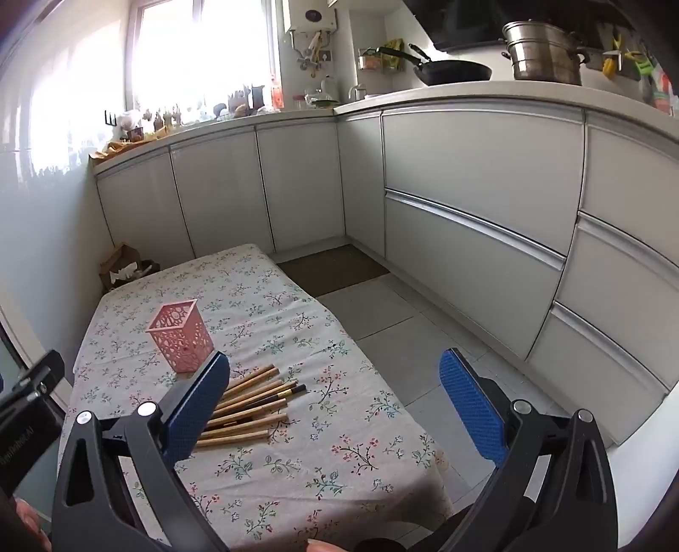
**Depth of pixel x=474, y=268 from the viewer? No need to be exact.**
0.65 meters

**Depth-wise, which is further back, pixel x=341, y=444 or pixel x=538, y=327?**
pixel x=538, y=327

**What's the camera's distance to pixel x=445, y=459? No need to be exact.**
0.23 meters

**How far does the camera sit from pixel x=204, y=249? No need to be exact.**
1.08 meters

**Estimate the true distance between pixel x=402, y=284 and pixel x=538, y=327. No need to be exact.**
0.63 meters

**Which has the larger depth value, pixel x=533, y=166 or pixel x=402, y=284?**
pixel x=402, y=284

